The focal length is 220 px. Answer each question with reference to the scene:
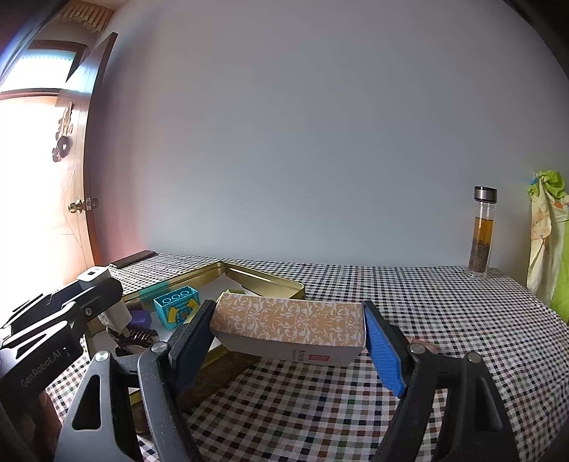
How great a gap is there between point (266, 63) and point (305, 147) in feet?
0.92

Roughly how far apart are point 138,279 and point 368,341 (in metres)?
0.53

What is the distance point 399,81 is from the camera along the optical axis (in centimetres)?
37.4

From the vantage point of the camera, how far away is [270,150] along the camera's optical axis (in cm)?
50.4

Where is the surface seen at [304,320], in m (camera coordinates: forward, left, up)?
(0.101, -0.008, -0.036)

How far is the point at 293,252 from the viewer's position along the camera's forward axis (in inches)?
21.79

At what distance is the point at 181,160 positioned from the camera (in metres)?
0.57

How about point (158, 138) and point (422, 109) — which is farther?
point (158, 138)

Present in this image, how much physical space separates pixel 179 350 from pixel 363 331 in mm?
82

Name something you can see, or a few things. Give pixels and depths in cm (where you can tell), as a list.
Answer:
- glass bottle (481, 234)
- turquoise toy brick (177, 307): 26.2 cm
- purple block (141, 316): 25.4 cm
- patterned orange-and-white box (290, 325): 9.8 cm
- tray (270, 280): 33.9 cm
- checkered tablecloth (355, 408): 15.3 cm

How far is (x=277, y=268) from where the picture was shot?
1.686 ft

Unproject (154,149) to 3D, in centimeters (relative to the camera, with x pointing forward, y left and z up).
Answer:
(59.5, 45.7, 32.1)

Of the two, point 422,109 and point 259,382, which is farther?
point 422,109

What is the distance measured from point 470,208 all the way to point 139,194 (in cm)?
103.4

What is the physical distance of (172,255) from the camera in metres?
0.64

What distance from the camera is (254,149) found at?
1.682 ft

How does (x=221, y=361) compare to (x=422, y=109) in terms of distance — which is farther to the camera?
(x=422, y=109)

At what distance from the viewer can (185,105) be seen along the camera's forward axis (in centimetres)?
52.9
